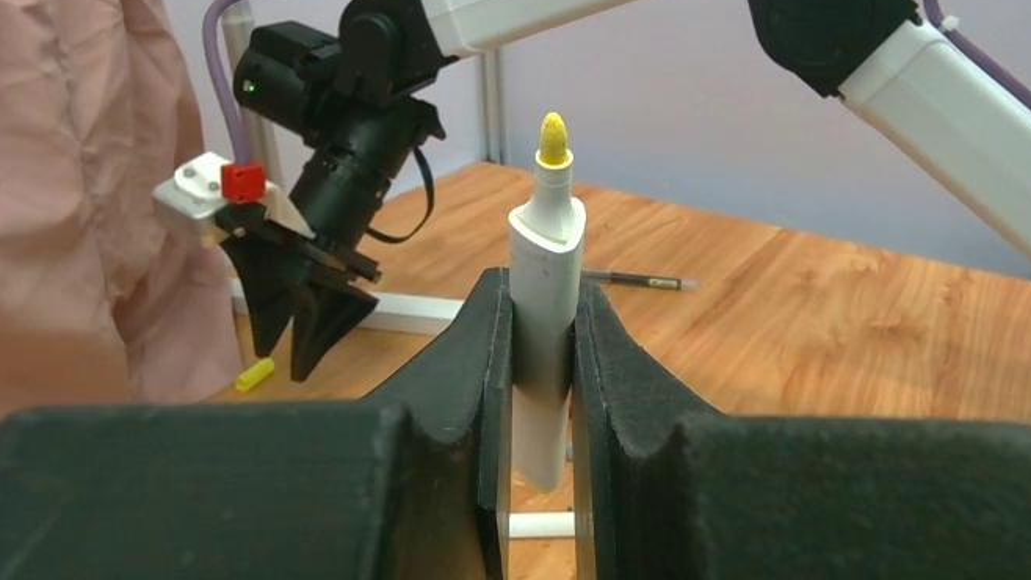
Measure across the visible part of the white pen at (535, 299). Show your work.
Physical size ≈ 1.1 cm
Endpoints: (511, 297), (576, 303)
Size in the image = sqrt((576 - 511)^2 + (303 - 297)^2) = 65 px
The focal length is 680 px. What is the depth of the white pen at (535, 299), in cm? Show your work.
Depth = focal length * physical size / size in the image = 680 * 1.1 / 65 = 11.5 cm
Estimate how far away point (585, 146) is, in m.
0.958
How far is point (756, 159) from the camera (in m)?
0.819
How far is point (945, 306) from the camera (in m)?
0.593
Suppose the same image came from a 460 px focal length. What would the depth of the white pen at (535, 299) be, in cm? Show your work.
Depth = focal length * physical size / size in the image = 460 * 1.1 / 65 = 7.8 cm
